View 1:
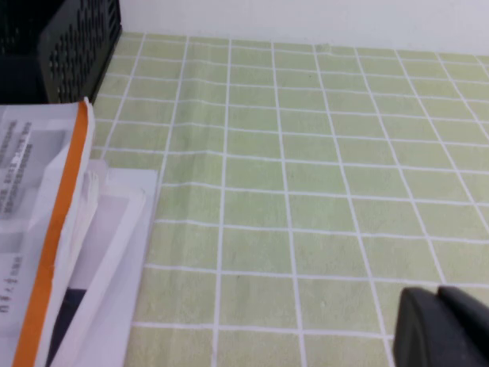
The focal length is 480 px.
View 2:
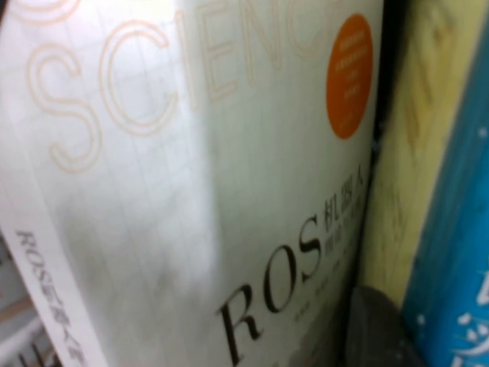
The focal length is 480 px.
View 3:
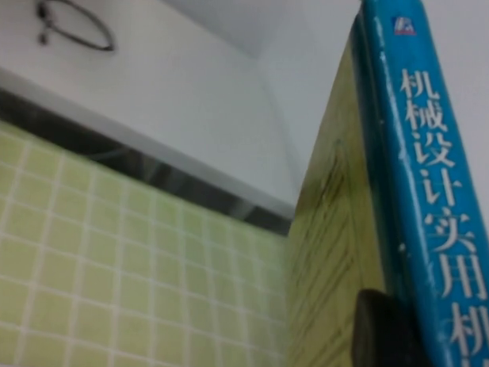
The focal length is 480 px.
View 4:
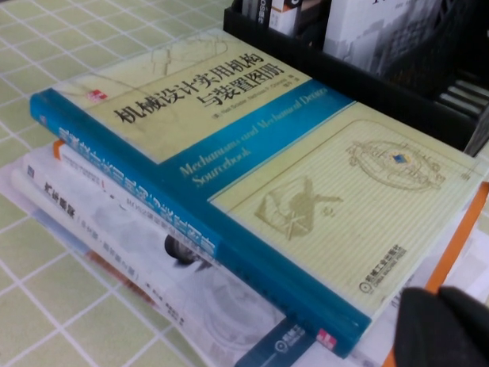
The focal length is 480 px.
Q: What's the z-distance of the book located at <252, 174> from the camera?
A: The depth of the book located at <252, 174> is 29.1 cm.
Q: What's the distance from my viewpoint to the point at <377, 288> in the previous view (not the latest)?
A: The camera sees the point at <377, 288> in the previous view (not the latest) at a depth of 11.6 cm.
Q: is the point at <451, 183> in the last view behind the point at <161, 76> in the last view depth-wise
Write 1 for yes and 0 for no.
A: 0
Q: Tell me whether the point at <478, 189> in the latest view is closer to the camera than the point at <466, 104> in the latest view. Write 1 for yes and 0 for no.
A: 1
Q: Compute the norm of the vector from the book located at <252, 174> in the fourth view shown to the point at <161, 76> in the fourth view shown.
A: Straight-line distance, the book located at <252, 174> in the fourth view shown to the point at <161, 76> in the fourth view shown: 12.0 cm.
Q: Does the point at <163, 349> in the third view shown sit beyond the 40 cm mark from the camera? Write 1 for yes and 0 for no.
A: 1
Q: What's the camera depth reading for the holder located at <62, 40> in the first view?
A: From the lens, the holder located at <62, 40> in the first view is about 32.6 cm away.
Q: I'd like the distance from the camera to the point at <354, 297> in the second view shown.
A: The point at <354, 297> in the second view shown sits 10.8 cm from the camera.
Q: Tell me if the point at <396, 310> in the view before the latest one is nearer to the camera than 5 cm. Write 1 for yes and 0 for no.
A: 0
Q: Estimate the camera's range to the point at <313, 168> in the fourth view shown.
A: The photo places the point at <313, 168> in the fourth view shown at a depth of 30.3 cm.
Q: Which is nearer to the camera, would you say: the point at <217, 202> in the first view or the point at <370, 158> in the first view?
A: Out of the point at <217, 202> in the first view and the point at <370, 158> in the first view, closest to the camera is the point at <217, 202> in the first view.
